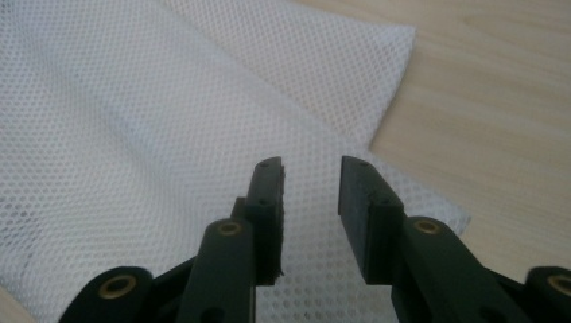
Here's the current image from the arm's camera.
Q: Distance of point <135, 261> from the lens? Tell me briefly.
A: Around 16.3 centimetres.
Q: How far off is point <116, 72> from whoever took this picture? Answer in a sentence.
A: It's roughly 20.9 centimetres from the lens.
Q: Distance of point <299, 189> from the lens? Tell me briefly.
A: 16.5 centimetres or so.
